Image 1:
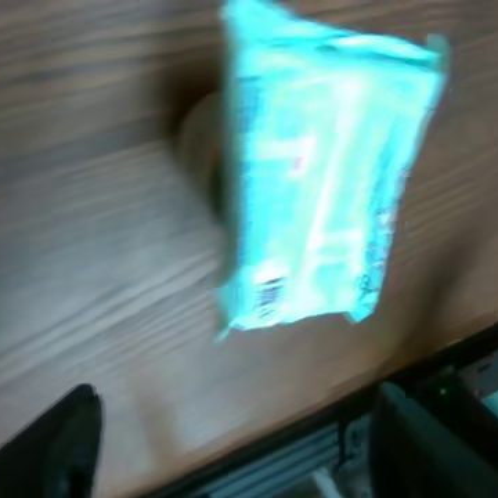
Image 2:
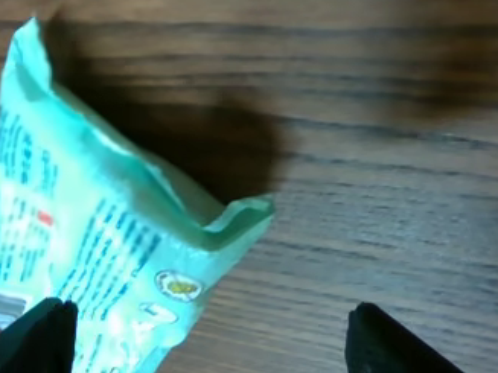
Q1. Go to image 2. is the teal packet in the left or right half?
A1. left

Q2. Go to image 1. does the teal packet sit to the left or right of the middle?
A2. right

